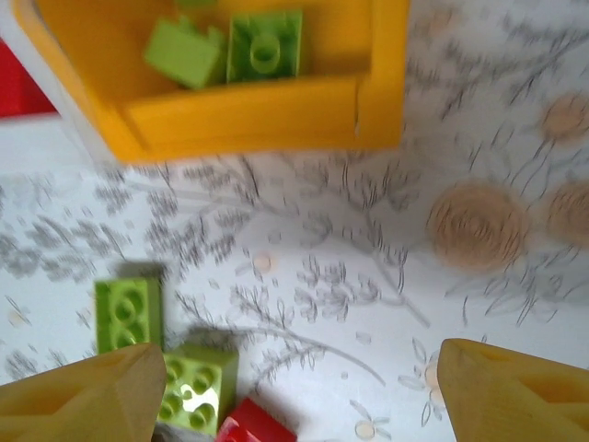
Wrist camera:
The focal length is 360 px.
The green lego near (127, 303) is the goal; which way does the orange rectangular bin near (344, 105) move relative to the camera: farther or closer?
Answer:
farther
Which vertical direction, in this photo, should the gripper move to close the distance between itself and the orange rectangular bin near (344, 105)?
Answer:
up
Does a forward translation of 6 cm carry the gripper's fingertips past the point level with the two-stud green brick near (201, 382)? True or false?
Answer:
true
